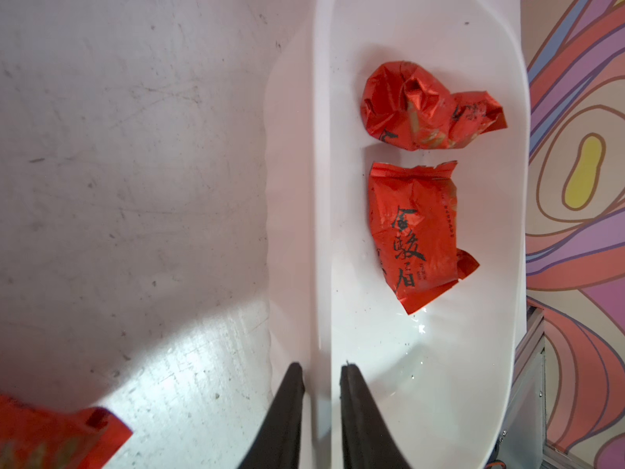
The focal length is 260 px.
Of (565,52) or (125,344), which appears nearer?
(125,344)

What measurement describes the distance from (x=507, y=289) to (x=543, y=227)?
0.301m

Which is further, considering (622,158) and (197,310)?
(622,158)

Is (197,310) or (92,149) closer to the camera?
(92,149)

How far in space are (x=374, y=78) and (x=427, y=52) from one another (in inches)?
1.63

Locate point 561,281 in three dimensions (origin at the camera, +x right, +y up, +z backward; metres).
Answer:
(0.388, -0.068, -0.395)

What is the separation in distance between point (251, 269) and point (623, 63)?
1.506ft

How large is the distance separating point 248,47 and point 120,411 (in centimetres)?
15.8

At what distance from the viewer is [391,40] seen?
5.99 inches

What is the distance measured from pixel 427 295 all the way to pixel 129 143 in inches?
6.84

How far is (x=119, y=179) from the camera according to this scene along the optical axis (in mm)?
102

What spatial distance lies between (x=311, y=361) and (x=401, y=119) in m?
0.128

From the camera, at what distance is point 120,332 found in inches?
4.20

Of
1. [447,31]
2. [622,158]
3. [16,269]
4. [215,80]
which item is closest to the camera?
[16,269]

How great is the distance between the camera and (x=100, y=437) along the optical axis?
8.9 cm

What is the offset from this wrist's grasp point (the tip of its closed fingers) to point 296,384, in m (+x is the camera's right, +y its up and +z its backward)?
(-0.008, 0.005, 0.013)

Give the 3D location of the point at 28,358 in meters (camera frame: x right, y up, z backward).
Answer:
(-0.097, -0.040, -0.093)

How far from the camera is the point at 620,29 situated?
27.9 cm

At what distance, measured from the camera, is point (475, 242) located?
19.6 centimetres

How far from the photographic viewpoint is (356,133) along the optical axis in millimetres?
165

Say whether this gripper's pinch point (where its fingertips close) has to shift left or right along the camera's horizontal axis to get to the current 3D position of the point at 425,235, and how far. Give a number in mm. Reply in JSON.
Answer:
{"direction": "right", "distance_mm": 67}

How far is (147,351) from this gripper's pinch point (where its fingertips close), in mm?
74

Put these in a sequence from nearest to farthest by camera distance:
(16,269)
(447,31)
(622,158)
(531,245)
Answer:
1. (16,269)
2. (447,31)
3. (622,158)
4. (531,245)

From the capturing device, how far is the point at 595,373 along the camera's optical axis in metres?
0.395

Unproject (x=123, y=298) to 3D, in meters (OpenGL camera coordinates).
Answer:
(-0.074, -0.024, -0.106)

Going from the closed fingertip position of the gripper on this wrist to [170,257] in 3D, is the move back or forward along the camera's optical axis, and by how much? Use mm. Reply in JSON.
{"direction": "forward", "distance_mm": 18}

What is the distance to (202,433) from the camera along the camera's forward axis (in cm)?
12.8
